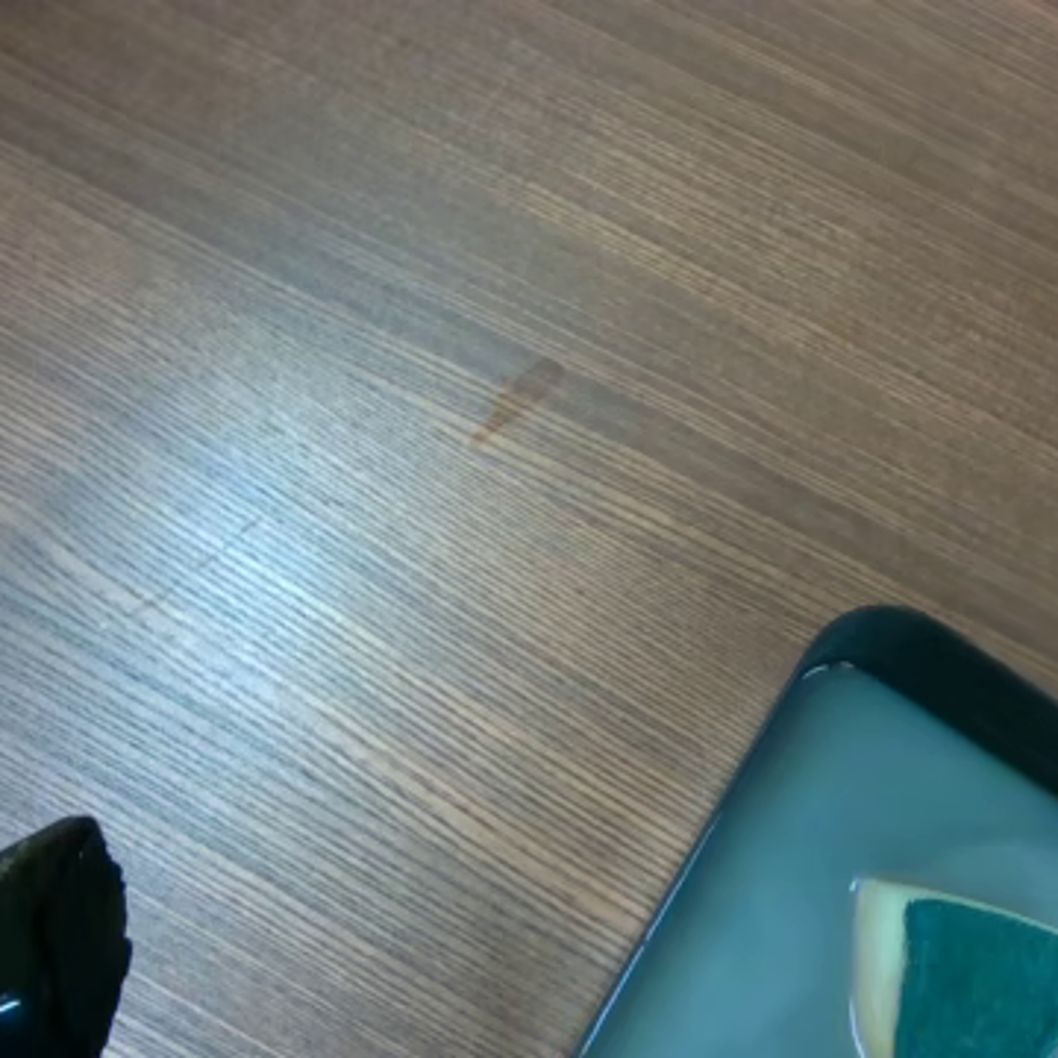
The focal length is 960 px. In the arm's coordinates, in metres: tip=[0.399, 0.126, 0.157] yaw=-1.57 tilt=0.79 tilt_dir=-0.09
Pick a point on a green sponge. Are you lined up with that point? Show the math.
Green sponge: at (965, 980)
Spot straight below the gripper: (531, 861)
Error right in the image ≈ 0.102 m
Error up in the image ≈ -0.026 m
Image right, in the arm's axes = (cos(yaw), sin(yaw)) = (cos(-1.57), sin(-1.57)) = (0.001, -1.000)
Image up, in the arm's axes = (-sin(yaw), cos(yaw)) = (1.000, 0.001)
Move = error right * image right + error up * image up = 0.102 * (0.001, -1.000) + (-0.026) * (1.000, 0.001) = (-0.026, -0.102) m
New position = tip + move = (0.399, 0.126) + (-0.026, -0.102) = (0.373, 0.024) m
Distance to move = sqrt((-0.026)^2 + (-0.102)^2) = 0.105 m
Lined up (within 0.02 m)? 0.105 >= 0.02, so no
